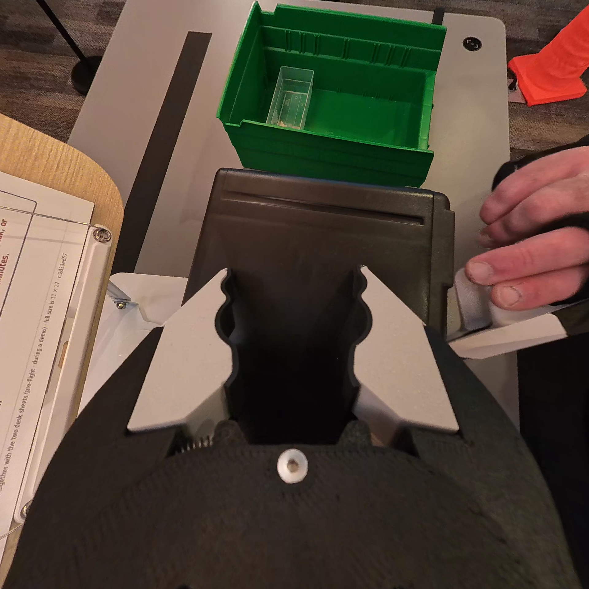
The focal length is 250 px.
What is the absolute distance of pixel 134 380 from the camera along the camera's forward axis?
0.07m

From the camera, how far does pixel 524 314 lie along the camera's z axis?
0.15 m

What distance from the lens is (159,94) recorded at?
1.482 feet

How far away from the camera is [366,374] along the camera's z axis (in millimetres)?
72

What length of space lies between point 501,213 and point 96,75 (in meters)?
0.69

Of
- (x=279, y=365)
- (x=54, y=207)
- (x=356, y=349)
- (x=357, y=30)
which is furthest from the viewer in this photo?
(x=357, y=30)

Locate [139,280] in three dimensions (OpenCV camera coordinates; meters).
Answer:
(-0.233, -0.021, 0.371)

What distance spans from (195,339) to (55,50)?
7.525 ft

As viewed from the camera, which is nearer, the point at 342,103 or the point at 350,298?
the point at 350,298

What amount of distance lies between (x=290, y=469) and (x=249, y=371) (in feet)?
0.30

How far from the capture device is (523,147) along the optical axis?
3.995 feet

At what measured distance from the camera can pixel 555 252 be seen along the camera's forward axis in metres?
0.13

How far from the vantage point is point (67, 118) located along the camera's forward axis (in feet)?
4.19

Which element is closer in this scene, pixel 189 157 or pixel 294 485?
pixel 294 485

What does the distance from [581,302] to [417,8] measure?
7.177ft

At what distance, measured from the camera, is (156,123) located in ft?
1.44

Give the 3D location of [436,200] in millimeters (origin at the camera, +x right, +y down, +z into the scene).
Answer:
(93, -62, 161)

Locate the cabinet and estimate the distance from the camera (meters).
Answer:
(321, 236), 0.157 meters
